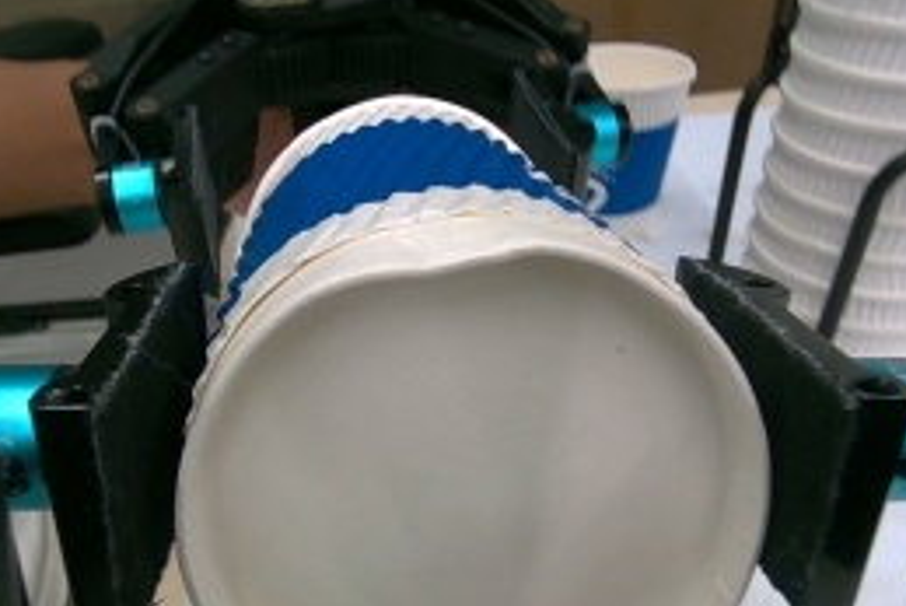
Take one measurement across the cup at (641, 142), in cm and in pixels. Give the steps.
Actual size ≈ 9.4 cm
Edges: (641, 43), (641, 208)
Size in pixels = 208 - 43 = 165 px
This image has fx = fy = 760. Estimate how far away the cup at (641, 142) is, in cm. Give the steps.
Depth = focal length × actual size / size in pixels = 760 × 9.4 / 165 = 43.3 cm
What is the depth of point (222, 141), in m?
0.184
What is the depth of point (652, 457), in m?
0.075
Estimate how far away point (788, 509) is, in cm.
8.0
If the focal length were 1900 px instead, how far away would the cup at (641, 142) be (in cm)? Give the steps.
Depth = focal length × actual size / size in pixels = 1900 × 9.4 / 165 = 108.2 cm
